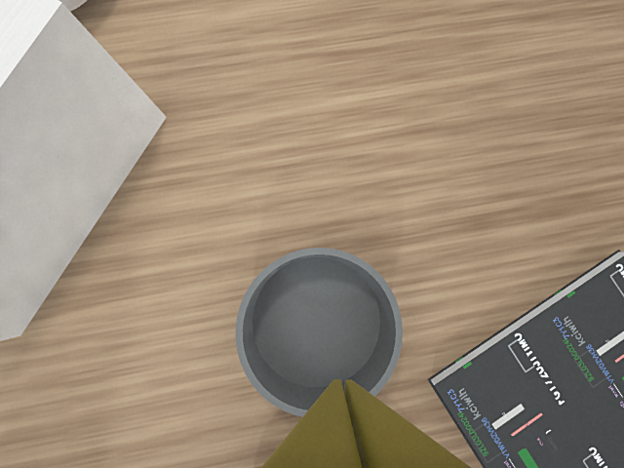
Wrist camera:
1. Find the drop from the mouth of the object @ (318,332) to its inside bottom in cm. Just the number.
4
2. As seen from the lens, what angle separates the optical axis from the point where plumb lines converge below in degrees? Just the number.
5
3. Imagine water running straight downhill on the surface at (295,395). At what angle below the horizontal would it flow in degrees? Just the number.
88
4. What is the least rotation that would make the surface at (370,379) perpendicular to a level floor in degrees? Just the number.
1
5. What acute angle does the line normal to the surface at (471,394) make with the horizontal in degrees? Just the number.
90
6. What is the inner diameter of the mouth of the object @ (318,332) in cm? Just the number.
11
